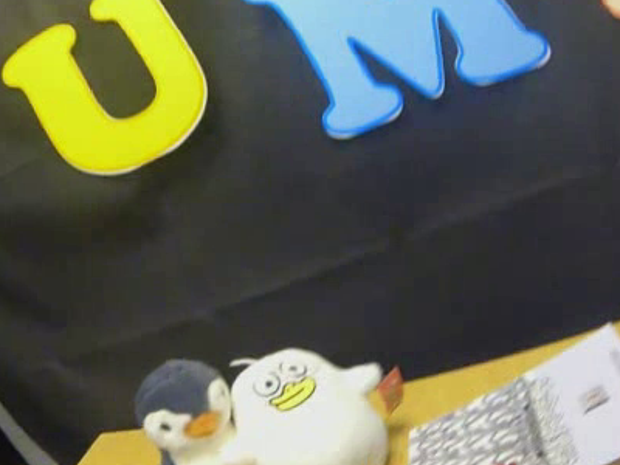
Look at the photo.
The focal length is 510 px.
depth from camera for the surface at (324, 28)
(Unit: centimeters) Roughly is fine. About 64 centimeters
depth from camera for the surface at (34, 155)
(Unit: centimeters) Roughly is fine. About 76 centimeters
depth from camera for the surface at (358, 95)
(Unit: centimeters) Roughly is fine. About 66 centimeters
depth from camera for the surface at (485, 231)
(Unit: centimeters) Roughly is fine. About 67 centimeters
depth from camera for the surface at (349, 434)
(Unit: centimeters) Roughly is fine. About 47 centimeters
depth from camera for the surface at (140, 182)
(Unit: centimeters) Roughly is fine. About 75 centimeters
